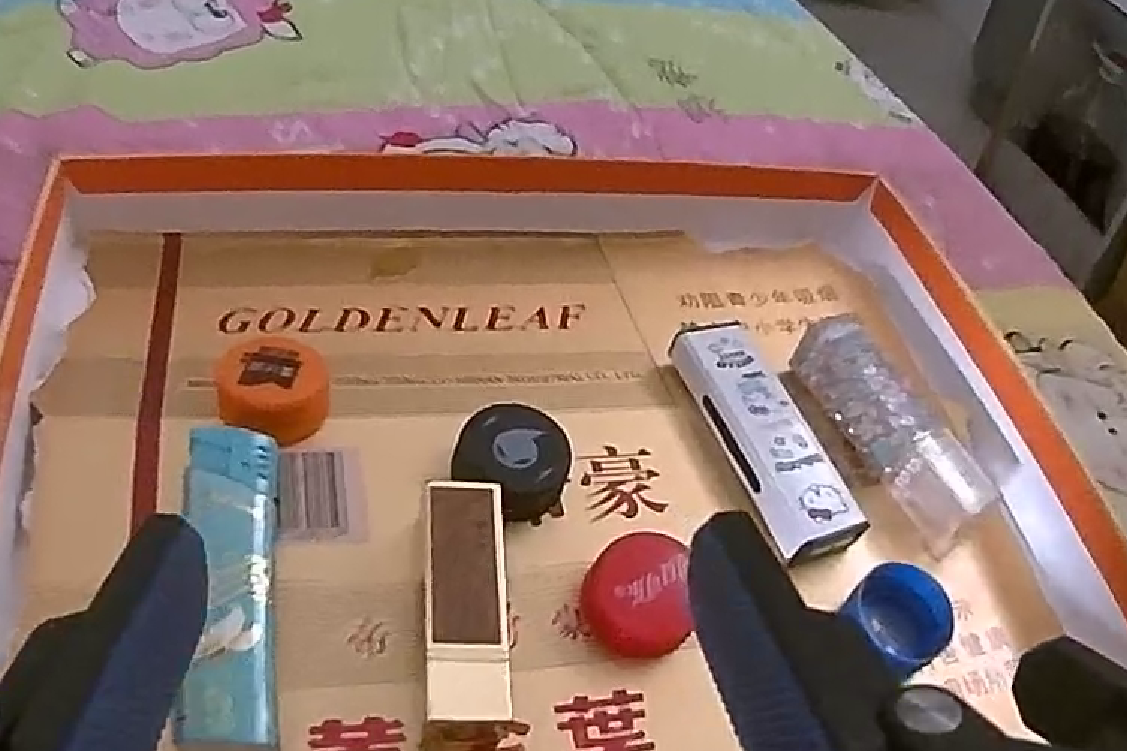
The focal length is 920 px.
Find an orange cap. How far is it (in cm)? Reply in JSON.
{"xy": [268, 380], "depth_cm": 23.1}
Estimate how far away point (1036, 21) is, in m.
1.386
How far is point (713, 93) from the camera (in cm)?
43.2
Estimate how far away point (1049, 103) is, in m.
1.344
